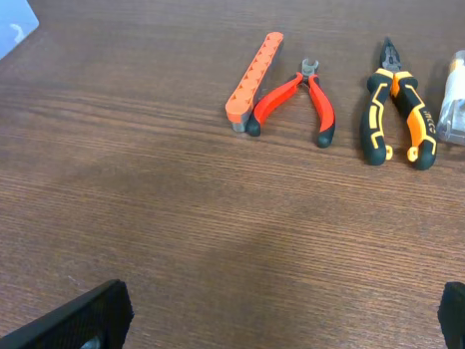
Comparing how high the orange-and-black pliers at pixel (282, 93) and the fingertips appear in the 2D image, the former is higher.
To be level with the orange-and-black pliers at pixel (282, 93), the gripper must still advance 22.0 centimetres.
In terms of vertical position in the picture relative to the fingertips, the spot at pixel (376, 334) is further down.
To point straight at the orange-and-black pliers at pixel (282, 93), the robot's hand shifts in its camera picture up.
